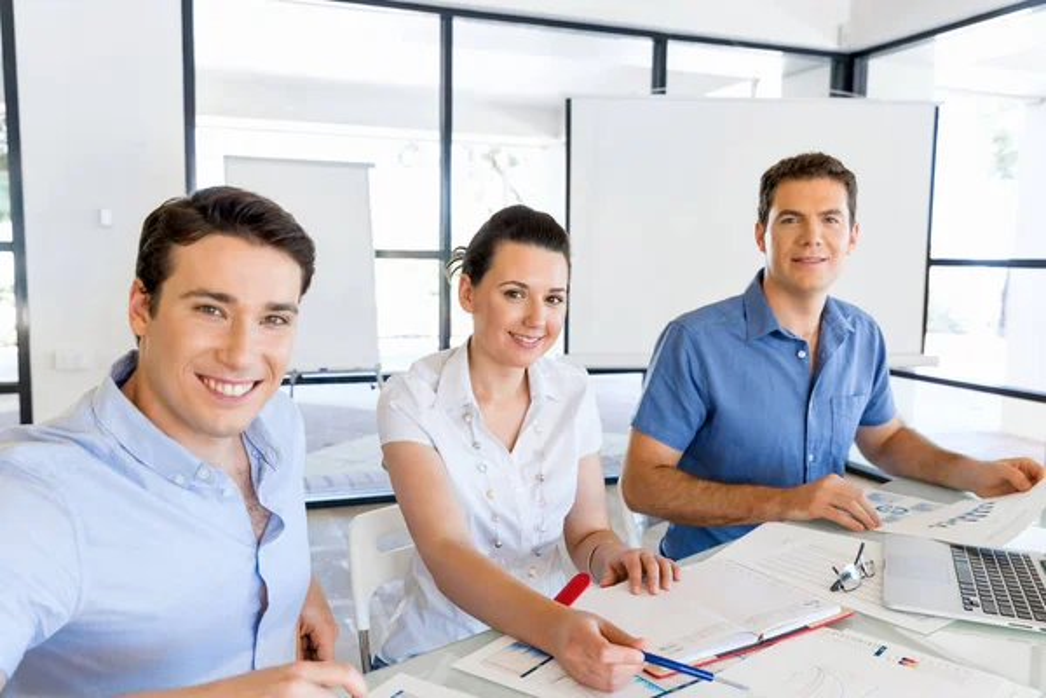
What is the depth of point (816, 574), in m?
1.295
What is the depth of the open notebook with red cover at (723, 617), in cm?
106.8
